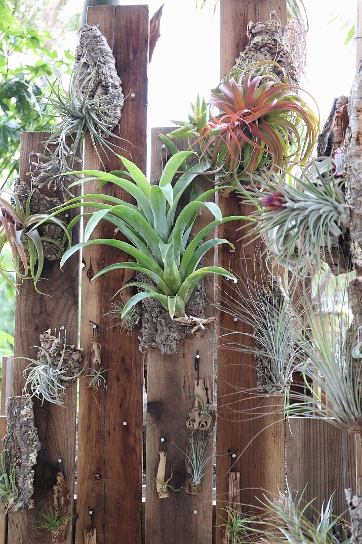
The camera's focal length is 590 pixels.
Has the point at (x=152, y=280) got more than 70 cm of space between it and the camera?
yes
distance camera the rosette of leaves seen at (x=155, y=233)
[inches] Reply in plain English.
The camera sees the rosette of leaves seen at (x=155, y=233) at a depth of 50.8 in.
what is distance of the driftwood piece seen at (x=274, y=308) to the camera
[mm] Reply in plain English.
The camera sees the driftwood piece seen at (x=274, y=308) at a depth of 1287 mm.
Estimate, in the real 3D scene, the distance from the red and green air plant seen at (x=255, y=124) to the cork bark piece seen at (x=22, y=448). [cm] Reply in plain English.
The vector from the red and green air plant seen at (x=255, y=124) to the cork bark piece seen at (x=22, y=448) has a length of 87.6 cm.
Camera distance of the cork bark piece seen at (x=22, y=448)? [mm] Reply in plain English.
The camera sees the cork bark piece seen at (x=22, y=448) at a depth of 1321 mm.
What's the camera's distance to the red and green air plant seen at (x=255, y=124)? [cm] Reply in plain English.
The camera is separated from the red and green air plant seen at (x=255, y=124) by 122.2 cm.
